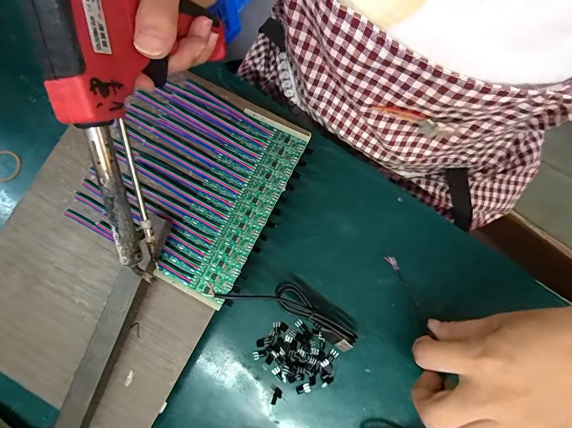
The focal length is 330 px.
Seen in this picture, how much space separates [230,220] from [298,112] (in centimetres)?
19.6

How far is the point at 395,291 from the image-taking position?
30.0 cm

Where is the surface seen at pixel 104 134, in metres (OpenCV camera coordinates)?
(-0.099, -0.043, 0.182)

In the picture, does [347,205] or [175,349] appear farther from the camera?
[347,205]

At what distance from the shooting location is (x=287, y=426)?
28.7 cm

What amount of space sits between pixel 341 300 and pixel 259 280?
77 mm

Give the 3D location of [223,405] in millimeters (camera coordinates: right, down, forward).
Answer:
(-55, 169, 293)

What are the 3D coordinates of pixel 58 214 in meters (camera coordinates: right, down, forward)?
(-0.199, 0.001, 0.292)

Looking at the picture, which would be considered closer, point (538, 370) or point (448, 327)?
point (538, 370)

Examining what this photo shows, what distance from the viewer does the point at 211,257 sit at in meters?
0.279

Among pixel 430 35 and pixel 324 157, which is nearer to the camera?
pixel 430 35

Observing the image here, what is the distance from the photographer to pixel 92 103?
0.166 meters

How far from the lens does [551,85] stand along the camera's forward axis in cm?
18.9

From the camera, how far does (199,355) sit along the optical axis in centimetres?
29.9

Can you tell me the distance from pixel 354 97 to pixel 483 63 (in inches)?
3.78

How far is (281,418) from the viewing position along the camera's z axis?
0.944ft

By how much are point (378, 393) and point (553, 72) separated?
0.264 m

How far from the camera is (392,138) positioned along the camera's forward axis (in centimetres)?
29.3

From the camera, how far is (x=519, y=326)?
8.58 inches

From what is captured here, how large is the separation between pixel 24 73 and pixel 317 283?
371 millimetres

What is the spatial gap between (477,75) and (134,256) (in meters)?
0.232
